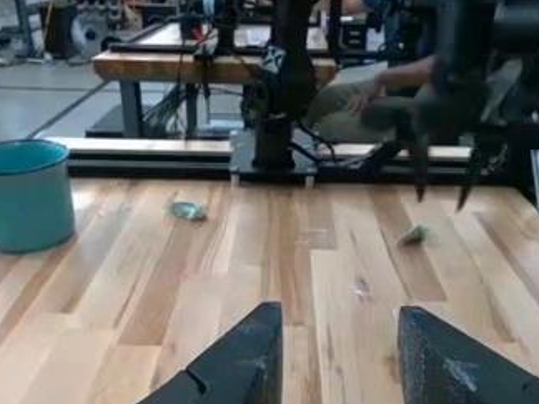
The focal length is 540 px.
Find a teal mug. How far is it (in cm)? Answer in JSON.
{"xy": [0, 177], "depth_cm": 54.0}
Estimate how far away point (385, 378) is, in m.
0.431
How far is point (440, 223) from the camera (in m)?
0.685
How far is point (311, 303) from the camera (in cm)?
51.9
